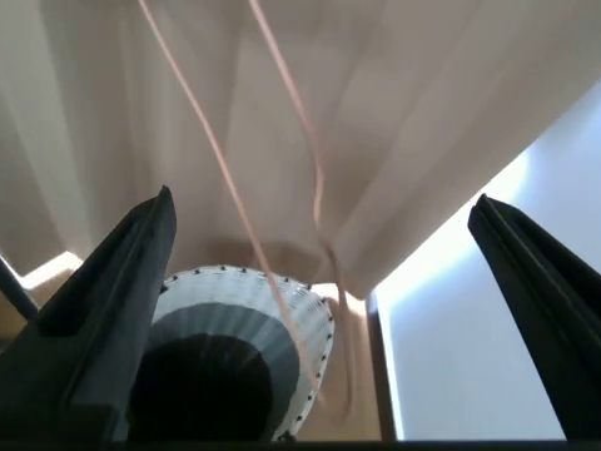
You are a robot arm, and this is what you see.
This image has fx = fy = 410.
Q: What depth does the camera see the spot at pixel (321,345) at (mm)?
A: The camera is 745 millimetres from the spot at pixel (321,345).
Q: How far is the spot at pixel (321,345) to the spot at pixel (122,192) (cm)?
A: It comes to 49.6 centimetres.
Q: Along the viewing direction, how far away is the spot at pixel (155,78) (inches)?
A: It's 23.0 inches away.
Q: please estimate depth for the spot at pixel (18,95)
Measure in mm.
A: 579 millimetres, roughly.
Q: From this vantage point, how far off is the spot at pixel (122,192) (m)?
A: Maybe 0.810 metres.
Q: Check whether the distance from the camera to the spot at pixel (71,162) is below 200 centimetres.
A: Yep
